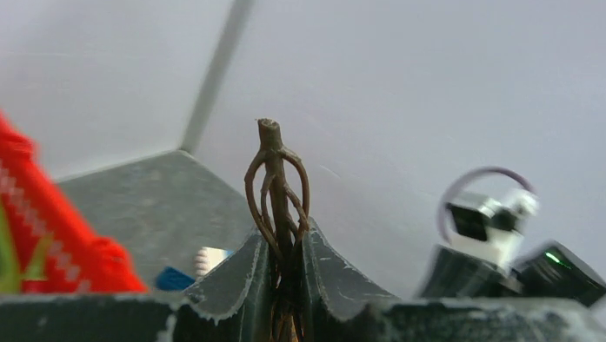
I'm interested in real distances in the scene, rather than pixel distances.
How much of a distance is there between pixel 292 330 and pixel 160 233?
24.37 inches

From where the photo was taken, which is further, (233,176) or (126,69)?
(233,176)

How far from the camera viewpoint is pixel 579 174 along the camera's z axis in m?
0.659

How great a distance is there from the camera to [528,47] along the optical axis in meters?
0.649

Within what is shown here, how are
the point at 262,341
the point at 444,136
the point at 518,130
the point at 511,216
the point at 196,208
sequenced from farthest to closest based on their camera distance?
the point at 196,208 > the point at 444,136 > the point at 518,130 > the point at 511,216 > the point at 262,341

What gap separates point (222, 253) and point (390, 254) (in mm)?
378

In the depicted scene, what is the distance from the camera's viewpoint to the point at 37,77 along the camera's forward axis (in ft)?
1.819

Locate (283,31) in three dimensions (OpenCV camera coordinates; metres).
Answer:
(-0.045, -0.303, 0.821)

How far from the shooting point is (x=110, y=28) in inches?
24.19

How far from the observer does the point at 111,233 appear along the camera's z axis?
629mm

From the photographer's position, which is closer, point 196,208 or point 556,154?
point 556,154

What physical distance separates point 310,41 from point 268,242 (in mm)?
744

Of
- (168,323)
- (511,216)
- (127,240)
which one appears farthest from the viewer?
(127,240)

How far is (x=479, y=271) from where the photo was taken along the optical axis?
1.089 ft

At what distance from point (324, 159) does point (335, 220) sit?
143mm

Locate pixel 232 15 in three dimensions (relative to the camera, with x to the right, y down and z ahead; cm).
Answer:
(-15.9, -35.0, 84.4)

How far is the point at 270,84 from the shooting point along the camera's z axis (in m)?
0.860

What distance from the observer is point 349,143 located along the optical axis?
81.4 centimetres

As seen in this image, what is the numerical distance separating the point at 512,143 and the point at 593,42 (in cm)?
19.3

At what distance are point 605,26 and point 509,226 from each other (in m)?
0.467

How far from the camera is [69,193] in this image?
65.9 centimetres

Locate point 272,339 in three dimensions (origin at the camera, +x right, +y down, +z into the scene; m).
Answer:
(-0.010, 0.055, 0.120)

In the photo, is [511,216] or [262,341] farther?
[511,216]
